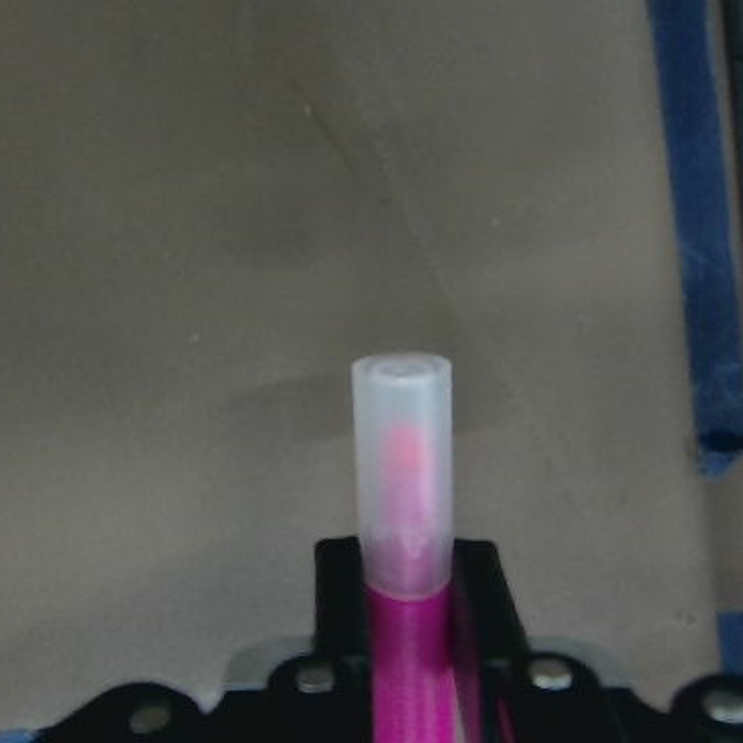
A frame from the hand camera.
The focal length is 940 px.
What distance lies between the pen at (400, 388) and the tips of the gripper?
I estimate 40 mm.
